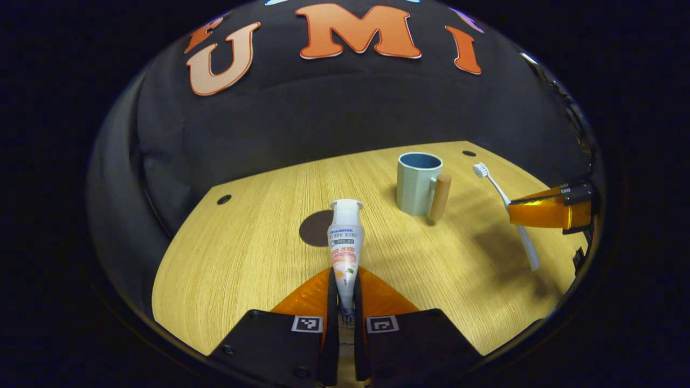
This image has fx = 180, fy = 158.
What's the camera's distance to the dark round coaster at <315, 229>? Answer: About 32.5 cm
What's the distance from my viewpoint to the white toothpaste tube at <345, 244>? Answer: About 12.9 cm
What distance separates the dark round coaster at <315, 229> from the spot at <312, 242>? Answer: About 3.7 cm
